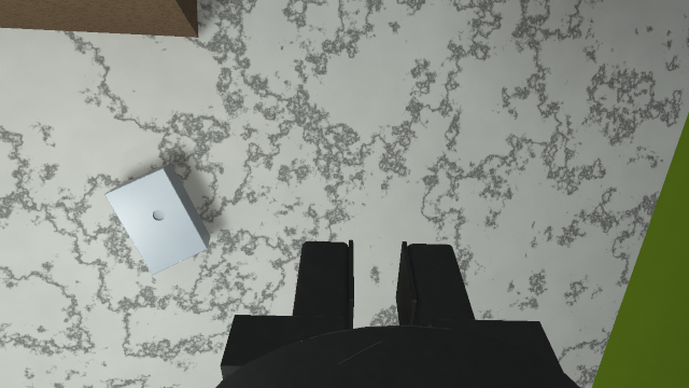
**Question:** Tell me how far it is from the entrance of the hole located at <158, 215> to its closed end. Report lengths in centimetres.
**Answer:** 0.4

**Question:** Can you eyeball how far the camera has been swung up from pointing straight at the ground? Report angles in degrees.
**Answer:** 17

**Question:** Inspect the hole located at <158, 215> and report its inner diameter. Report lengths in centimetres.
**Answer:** 0.9

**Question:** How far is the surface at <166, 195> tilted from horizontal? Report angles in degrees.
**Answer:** 0

